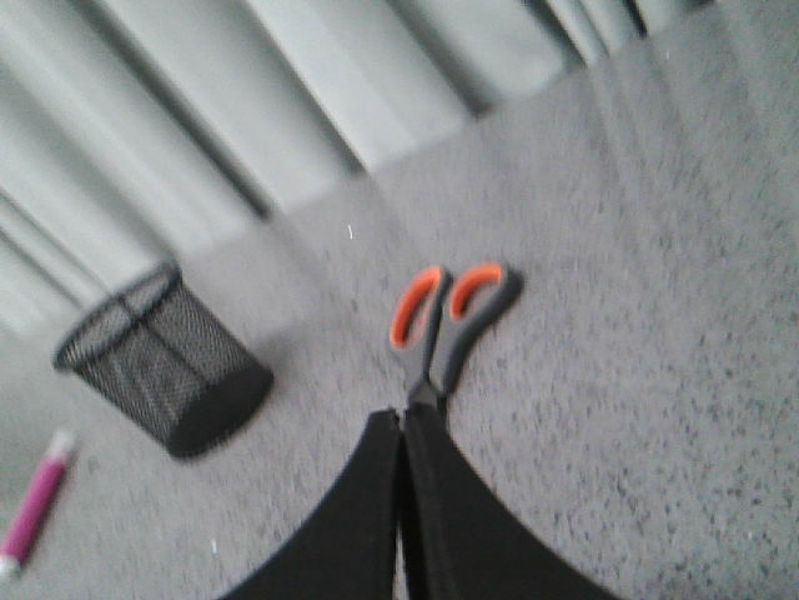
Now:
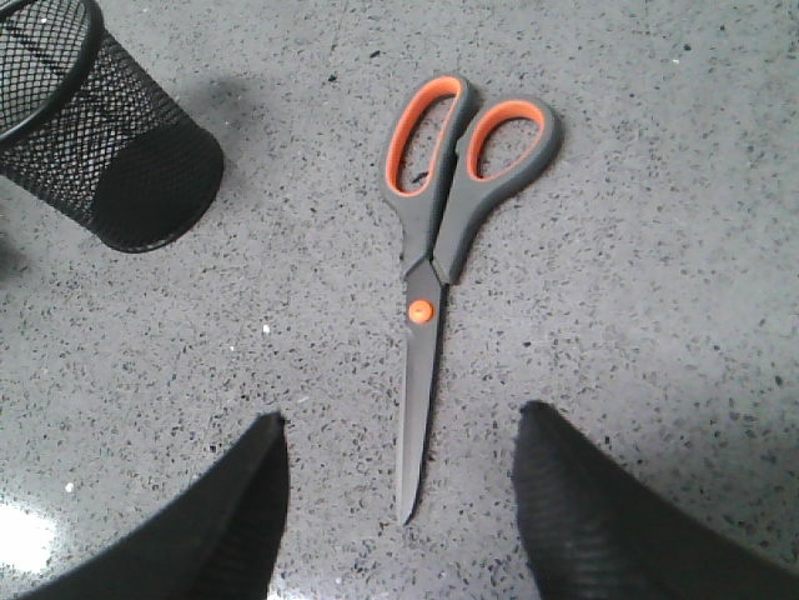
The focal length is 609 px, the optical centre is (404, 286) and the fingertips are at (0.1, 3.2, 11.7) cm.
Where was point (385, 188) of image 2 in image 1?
[391, 350]
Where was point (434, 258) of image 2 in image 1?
[430, 379]
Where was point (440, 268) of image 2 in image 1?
[435, 383]
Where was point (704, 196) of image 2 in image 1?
[635, 279]
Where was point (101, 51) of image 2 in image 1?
[175, 295]
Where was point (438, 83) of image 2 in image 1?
[425, 274]
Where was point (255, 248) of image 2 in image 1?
[292, 424]
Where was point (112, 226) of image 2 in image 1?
[182, 438]
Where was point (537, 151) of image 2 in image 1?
[499, 289]
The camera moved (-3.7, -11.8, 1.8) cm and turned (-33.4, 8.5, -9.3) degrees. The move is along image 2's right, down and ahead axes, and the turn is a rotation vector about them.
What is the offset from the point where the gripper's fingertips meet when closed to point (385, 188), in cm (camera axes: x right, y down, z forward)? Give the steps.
Match in image 1: (391, 350)
Lens distortion: small
Without the rotation = (391, 350) rotated by (33.4, -8.5, 9.3) degrees = (311, -43)
Parallax in y = -43 - 188 = -231 px
Pixels from centre = -43 - 286 = -329 px
Depth = (focal length * move down - pixels from centre * move ahead) / parallax = (609 * (-11.8) - (-329) * 1.8) / (-231) = (-7186.2 - (-592.2)) / (-231) = -6594 / (-231) = 28.5 cm
Right of the camera = (x - centre x) * depth / focal length = (385 - 404) * 28.5 / 609 = -0.9 cm
Down from the camera = (y - centre y) * depth / focal length = (188 - 286) * 28.5 / 609 = -4.6 cm
From the fingertips = (right, down, depth) - fingertips = (-0.9, -4.6, 28.5) - (0.1, 3.2, 11.7) = (-1.0, -7.8, 16.8) cm
Between the fingers? no
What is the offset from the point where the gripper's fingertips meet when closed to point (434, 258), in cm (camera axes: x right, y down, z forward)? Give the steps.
Match in image 1: (430, 379)
Lens distortion: small
Without the rotation = (430, 379) rotated by (33.4, -8.5, 9.3) degrees = (350, 1)
Parallax in y = 1 - 258 = -257 px
Pixels from centre = 1 - 286 = -285 px
Depth = (focal length * move down - pixels from centre * move ahead) / parallax = (609 * (-11.8) - (-285) * 1.8) / (-257) = (-7186.2 - (-513)) / (-257) = -6673.2 / (-257) = 26.0 cm
Right of the camera = (x - centre x) * depth / focal length = (434 - 404) * 26.0 / 609 = 1.3 cm
Down from the camera = (y - centre y) * depth / focal length = (258 - 286) * 26.0 / 609 = -1.2 cm
From the fingertips = (right, down, depth) - fingertips = (1.3, -1.2, 26.0) - (0.1, 3.2, 11.7) = (1.2, -4.4, 14.3) cm
Between the fingers? no
